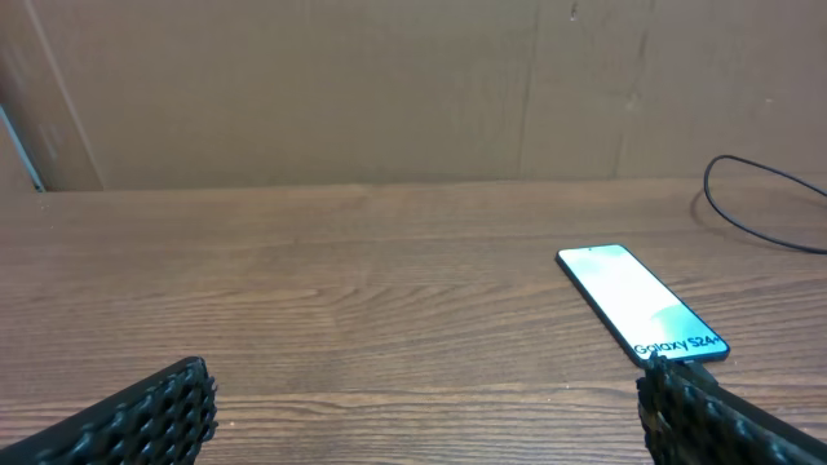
Q1. Say whether the arm needs to shift left or right to align with the phone. Answer in JSON.
A1. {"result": "right"}

Q2. Would moving the gripper 10 centimeters in its pointing direction leave it still before the phone? Answer in JSON.
A2. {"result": true}

